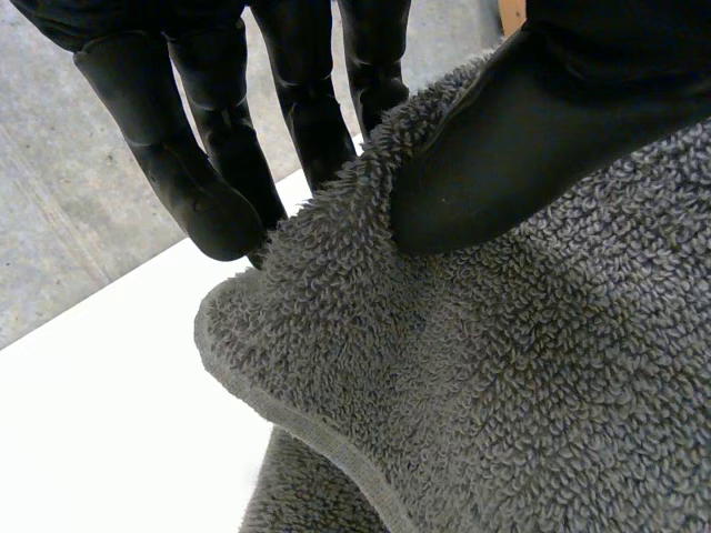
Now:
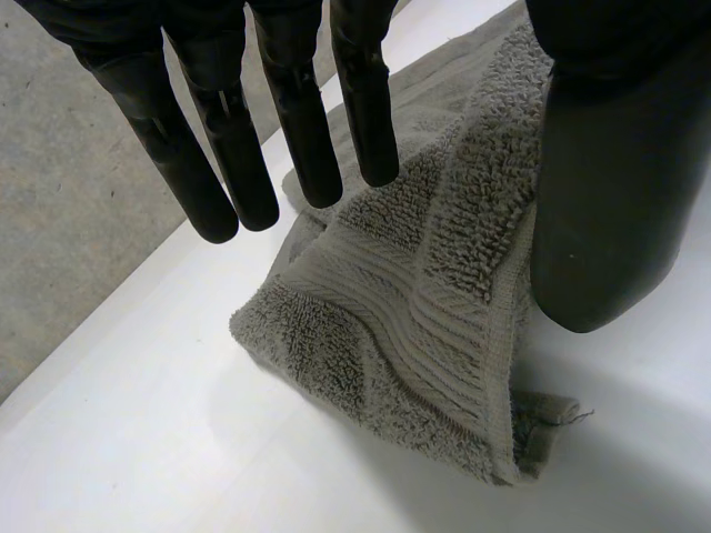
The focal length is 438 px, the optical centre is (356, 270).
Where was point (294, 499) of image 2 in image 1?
out of view
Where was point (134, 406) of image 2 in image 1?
out of view
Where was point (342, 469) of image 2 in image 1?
out of view
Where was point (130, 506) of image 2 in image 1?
out of view
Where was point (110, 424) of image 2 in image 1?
out of view
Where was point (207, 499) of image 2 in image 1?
out of view
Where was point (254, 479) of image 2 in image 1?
out of view
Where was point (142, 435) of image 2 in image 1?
out of view
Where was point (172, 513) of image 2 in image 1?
out of view
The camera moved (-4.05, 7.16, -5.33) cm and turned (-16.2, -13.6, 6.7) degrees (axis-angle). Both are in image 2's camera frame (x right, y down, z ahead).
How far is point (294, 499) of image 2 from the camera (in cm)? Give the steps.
Match in image 1: out of view, so can't triangulate
Estimated depth ≈ 19.3 cm
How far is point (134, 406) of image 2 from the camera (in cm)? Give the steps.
Match in image 1: out of view, so can't triangulate
Estimated depth ≈ 34.7 cm
